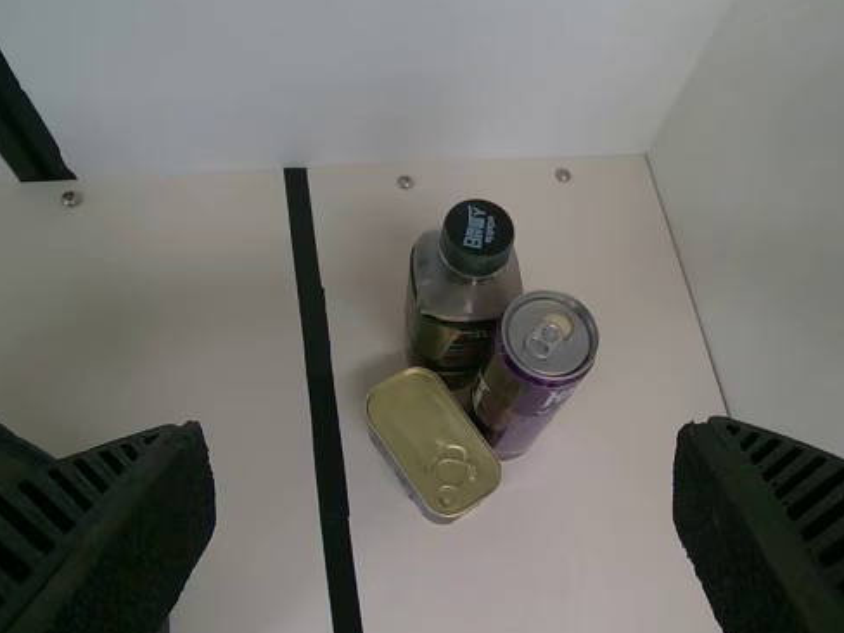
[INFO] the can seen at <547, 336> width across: 5.0 centimeters
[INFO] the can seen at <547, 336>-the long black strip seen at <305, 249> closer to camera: the can
